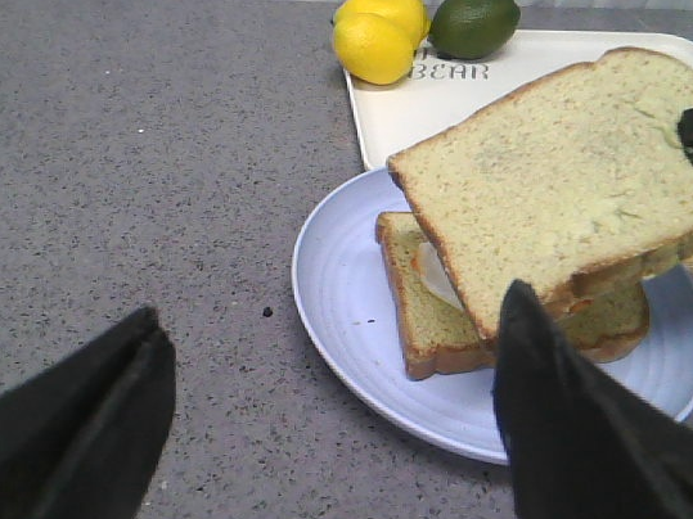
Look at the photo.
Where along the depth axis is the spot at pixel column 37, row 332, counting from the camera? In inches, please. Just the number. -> 13.4
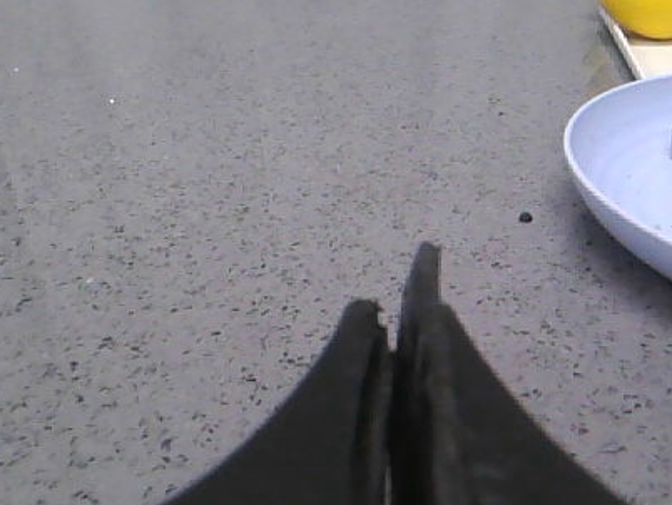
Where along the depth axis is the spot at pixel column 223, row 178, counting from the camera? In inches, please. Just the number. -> 15.0
